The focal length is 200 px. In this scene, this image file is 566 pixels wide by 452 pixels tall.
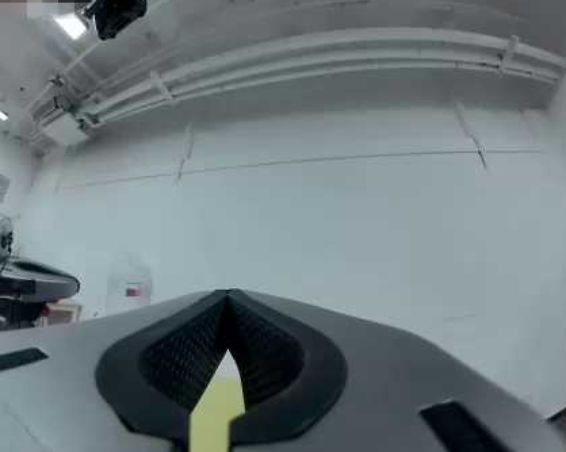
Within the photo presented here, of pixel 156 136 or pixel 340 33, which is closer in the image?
pixel 340 33

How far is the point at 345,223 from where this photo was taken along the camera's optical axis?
1.30 meters

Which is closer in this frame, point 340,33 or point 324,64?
point 340,33

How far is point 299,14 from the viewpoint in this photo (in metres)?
1.21

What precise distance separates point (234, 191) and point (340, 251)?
83.0 cm

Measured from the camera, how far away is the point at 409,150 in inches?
53.40

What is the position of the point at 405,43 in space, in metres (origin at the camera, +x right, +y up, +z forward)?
(0.963, 1.218, 1.054)

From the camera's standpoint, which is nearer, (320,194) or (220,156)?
(320,194)

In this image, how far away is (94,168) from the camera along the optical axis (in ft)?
5.96

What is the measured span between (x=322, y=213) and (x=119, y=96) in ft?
6.62

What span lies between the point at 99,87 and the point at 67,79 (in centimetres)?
46.3

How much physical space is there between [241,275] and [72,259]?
1.93m

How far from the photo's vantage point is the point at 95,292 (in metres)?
1.36

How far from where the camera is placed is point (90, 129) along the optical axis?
171.9cm

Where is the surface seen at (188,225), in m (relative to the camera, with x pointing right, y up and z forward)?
(-0.702, -0.011, 1.438)

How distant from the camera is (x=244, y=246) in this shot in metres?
1.34

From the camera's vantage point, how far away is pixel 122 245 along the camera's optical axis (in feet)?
4.81

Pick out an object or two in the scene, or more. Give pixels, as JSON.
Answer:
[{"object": "tablecloth", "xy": [211, 429]}]
